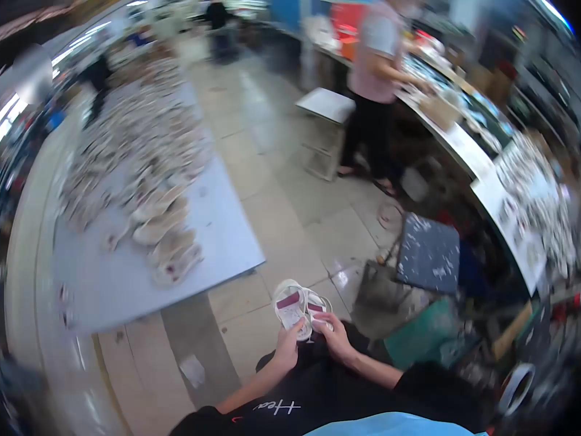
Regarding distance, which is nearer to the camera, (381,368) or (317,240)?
(381,368)

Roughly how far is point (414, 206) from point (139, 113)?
6.918ft

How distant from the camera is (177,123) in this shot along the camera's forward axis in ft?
3.388

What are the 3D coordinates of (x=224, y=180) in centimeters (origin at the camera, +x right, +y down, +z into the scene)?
(-25.6, -14.5, 84.0)

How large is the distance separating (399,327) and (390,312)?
112 millimetres

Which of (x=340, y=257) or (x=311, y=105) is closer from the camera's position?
(x=311, y=105)

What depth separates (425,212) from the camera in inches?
61.50

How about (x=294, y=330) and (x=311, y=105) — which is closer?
(x=294, y=330)

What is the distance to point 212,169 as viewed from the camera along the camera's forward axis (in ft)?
2.840

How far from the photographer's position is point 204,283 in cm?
70.2

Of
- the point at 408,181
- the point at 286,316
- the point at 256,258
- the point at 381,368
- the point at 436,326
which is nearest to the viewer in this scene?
the point at 381,368

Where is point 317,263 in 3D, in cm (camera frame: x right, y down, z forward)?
(17.6, 29.4, 140.8)

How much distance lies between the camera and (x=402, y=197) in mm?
1625

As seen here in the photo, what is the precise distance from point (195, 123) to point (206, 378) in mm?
1501

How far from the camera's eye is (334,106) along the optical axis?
3.941 feet

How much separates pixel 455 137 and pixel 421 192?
2.321ft

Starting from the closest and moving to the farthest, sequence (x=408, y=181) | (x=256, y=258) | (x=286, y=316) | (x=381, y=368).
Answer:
1. (x=381, y=368)
2. (x=286, y=316)
3. (x=256, y=258)
4. (x=408, y=181)

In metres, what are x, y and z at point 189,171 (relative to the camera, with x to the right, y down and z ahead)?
(-0.422, -0.196, 0.857)

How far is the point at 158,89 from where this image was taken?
126.1 cm

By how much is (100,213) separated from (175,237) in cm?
55.6

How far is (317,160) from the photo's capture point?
1.697 meters

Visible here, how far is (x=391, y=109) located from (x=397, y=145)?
288 mm

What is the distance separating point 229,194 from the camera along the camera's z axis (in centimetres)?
82.1
